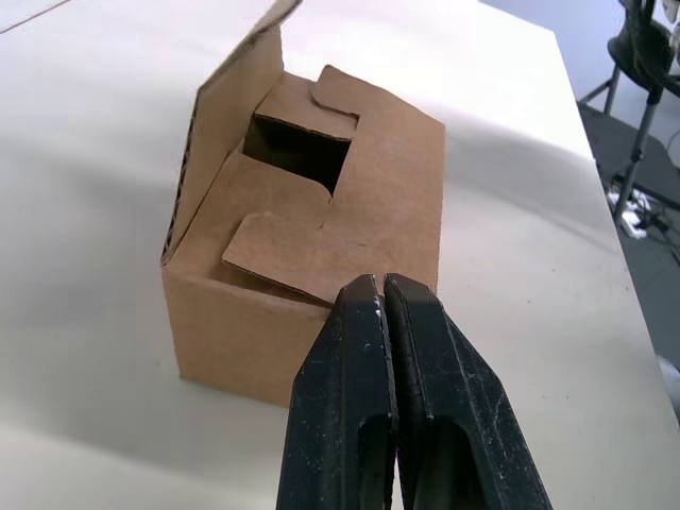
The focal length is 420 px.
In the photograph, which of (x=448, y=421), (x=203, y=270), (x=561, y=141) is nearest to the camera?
(x=448, y=421)

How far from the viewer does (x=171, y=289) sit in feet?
0.329

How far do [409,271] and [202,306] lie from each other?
5.4 centimetres

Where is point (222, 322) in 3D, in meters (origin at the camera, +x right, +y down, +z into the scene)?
(-0.030, 0.018, 0.106)

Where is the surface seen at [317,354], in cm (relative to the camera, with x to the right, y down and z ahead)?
(-0.4, 1.7, 7.0)

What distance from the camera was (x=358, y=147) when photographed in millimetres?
138

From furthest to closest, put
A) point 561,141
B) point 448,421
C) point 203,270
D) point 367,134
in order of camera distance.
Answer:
point 561,141, point 367,134, point 203,270, point 448,421

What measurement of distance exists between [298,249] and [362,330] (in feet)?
0.127

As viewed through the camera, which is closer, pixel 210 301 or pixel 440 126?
pixel 210 301

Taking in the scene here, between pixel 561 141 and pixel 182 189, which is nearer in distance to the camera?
pixel 182 189

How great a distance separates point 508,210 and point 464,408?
23.7 cm

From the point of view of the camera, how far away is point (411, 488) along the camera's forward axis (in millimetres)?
62

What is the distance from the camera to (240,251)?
101 millimetres

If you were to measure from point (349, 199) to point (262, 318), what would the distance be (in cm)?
4.2

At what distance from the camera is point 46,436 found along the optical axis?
11.5 centimetres

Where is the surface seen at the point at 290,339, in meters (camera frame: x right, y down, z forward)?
(-0.013, 0.022, 0.106)

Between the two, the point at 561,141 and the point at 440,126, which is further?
the point at 561,141

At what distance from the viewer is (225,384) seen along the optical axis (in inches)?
5.01

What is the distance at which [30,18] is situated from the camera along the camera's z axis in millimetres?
254

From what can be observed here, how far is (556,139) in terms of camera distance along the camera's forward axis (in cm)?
36.4

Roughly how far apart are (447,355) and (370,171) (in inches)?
3.10

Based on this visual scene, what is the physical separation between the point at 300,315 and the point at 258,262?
0.052ft

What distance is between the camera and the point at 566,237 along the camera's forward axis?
0.890 ft
